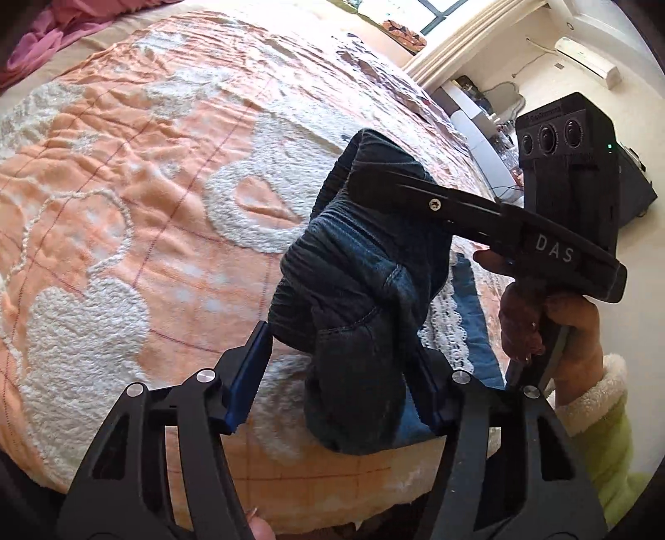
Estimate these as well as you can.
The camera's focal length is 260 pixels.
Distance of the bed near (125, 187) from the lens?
It's roughly 132 mm from the lens.
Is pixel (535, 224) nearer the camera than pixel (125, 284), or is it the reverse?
Pretty sure it's pixel (535, 224).
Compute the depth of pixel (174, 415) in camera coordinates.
The camera is 58 mm from pixel (174, 415).
